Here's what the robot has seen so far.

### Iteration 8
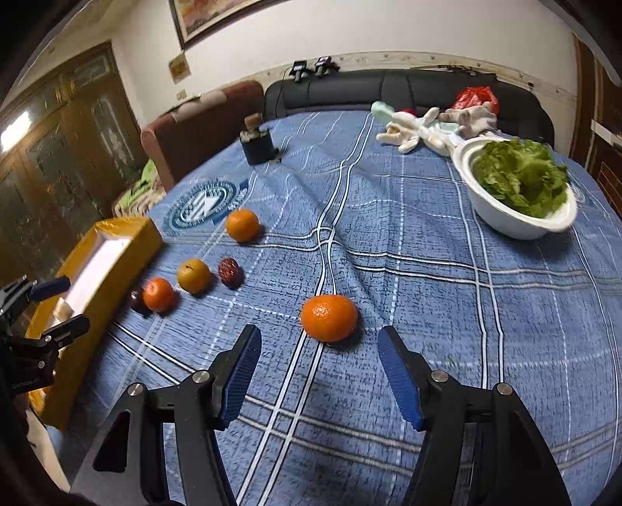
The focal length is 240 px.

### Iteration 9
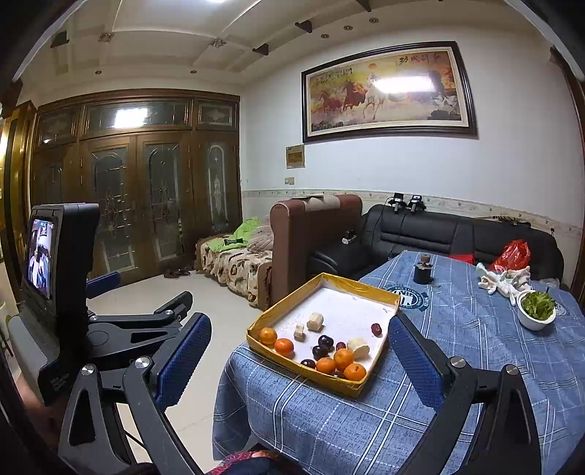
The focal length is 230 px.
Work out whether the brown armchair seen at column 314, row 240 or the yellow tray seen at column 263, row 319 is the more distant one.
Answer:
The brown armchair.
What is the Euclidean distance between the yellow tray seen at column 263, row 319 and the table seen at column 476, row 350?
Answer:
461 mm.
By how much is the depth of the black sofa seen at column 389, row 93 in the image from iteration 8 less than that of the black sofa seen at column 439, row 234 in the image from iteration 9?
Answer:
467 mm.
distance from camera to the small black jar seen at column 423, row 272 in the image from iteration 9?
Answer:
641 mm.
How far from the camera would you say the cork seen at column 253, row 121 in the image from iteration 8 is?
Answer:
365 mm.
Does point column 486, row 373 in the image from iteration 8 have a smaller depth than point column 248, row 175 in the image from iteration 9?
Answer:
Yep.
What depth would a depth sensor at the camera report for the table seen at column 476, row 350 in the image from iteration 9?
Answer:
328 mm.
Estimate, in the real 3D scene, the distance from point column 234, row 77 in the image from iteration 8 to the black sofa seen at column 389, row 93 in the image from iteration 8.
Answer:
1340 mm.
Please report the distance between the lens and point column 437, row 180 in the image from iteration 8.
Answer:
267 mm.
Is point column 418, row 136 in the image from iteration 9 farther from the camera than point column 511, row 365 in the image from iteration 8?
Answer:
Yep.
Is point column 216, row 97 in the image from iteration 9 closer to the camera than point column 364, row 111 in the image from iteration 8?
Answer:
Nope.
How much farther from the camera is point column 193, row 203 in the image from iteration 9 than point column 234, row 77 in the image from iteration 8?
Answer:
1510 mm.
